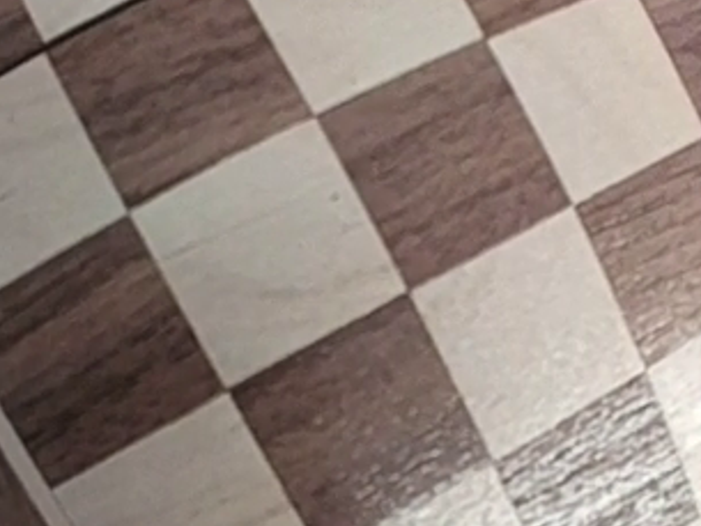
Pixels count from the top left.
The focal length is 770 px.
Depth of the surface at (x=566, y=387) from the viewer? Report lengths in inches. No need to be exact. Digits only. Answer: 5
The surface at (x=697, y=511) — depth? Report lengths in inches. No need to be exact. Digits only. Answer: 5
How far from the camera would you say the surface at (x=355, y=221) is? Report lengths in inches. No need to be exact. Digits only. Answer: 5
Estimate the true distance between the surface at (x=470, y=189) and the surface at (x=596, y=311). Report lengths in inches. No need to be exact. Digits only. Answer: 1
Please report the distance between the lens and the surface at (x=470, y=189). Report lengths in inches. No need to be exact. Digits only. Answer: 5
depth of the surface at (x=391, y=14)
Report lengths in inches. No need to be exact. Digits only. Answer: 5
